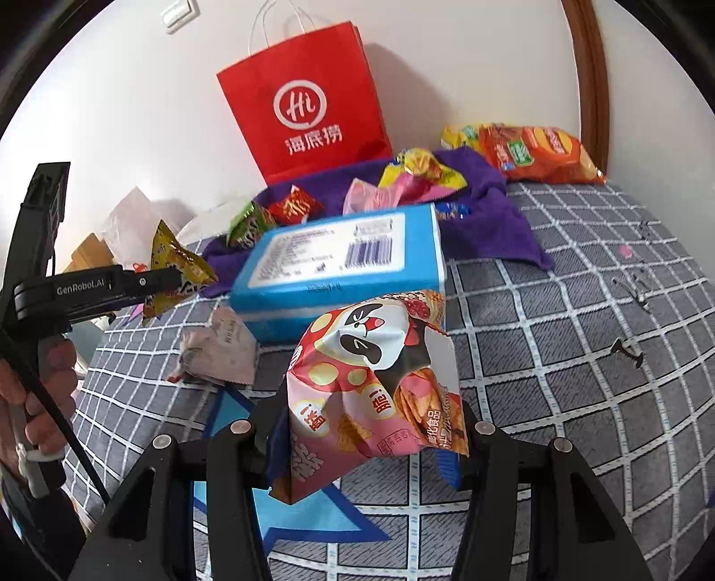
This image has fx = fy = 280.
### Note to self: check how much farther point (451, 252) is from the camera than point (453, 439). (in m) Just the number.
0.175

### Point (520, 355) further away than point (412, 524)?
Yes.

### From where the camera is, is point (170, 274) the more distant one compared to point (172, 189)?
No.

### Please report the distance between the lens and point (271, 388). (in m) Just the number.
0.197

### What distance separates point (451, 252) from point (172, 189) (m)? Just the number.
0.717

